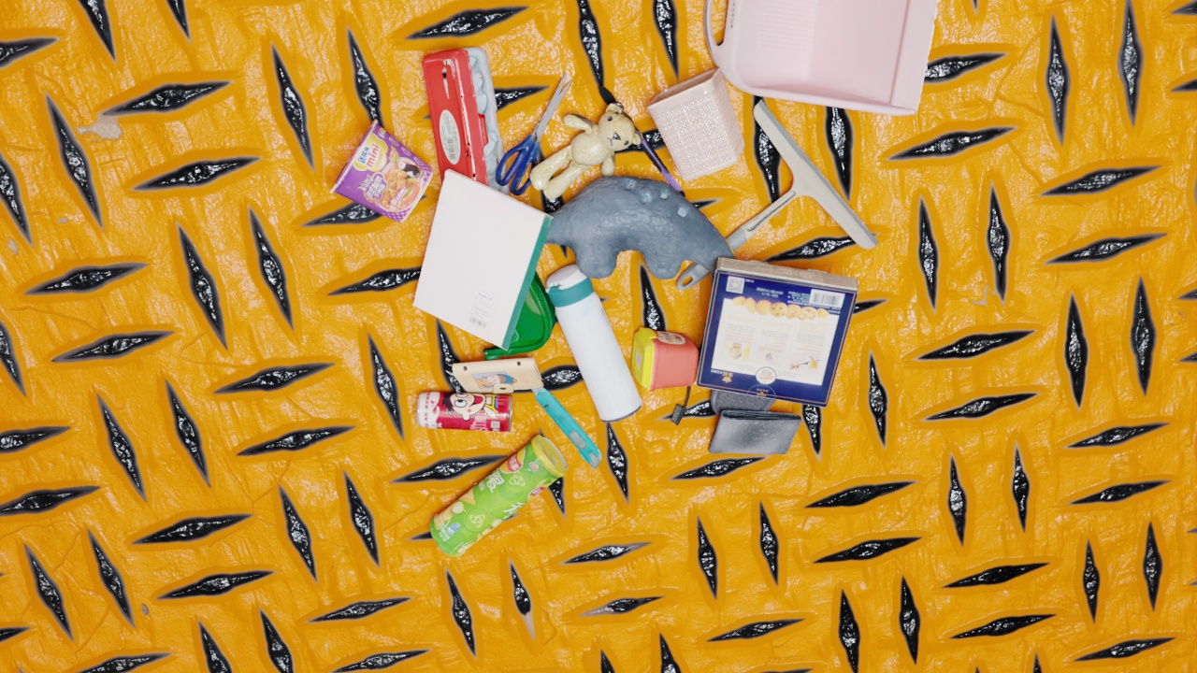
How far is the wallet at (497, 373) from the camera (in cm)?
121.4
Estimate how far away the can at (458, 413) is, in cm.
123.3
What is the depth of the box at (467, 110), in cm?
112.2
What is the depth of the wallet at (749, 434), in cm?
125.9
